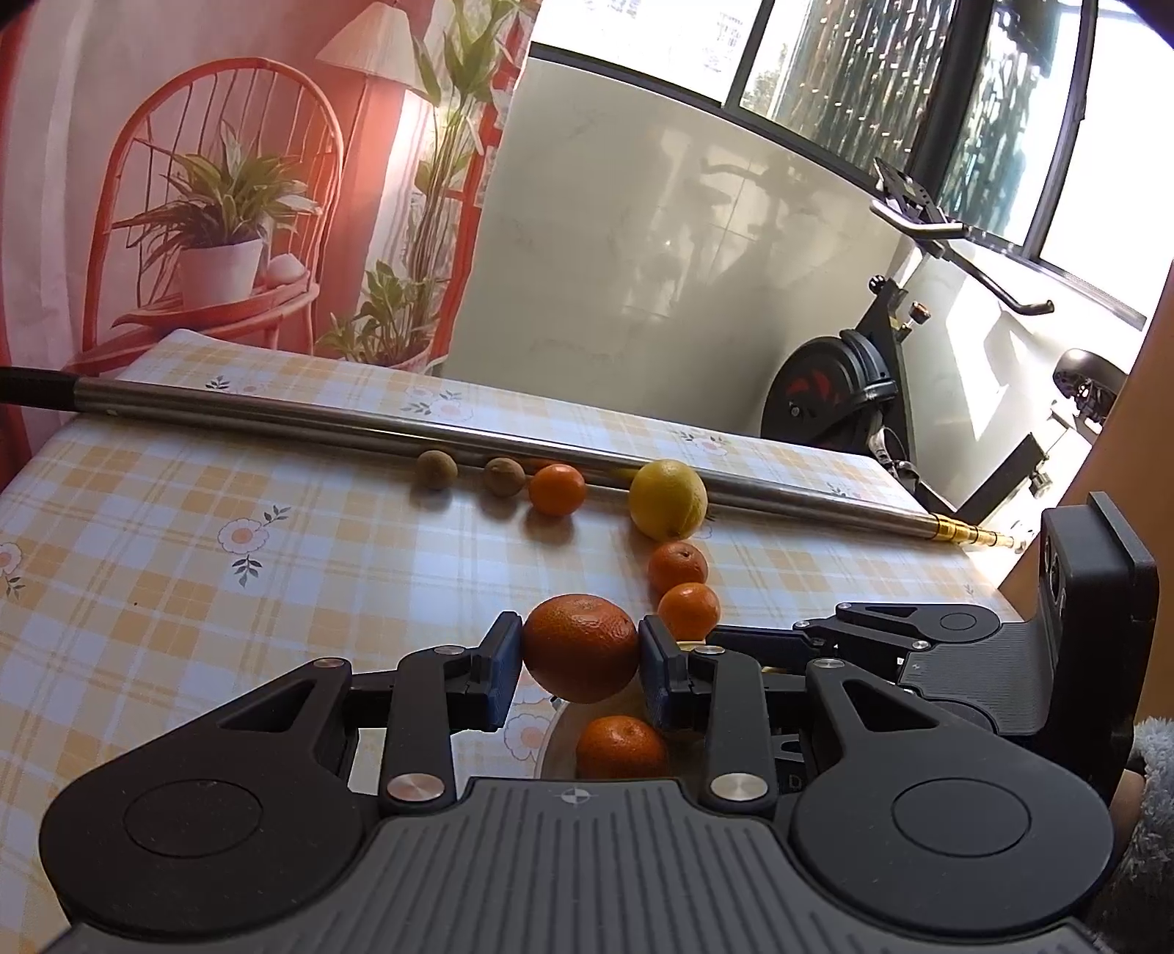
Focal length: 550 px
the big lemon at (666, 498) z-depth - 36.6 cm
the small orange at (556, 488) width - 3.9 cm
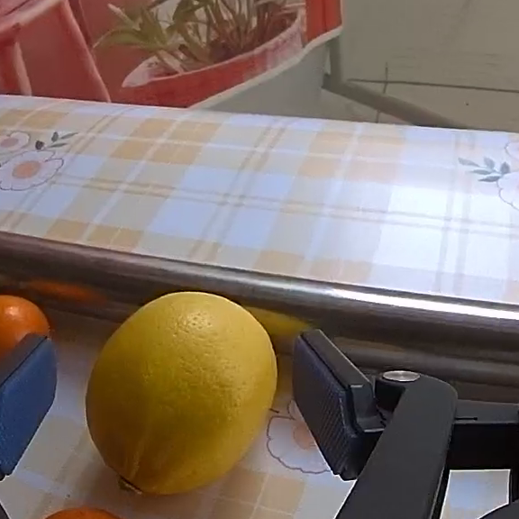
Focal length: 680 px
the large lemon at (182, 385) z-depth - 17.8 cm
the large lemon at (182, 385) width - 6.0 cm
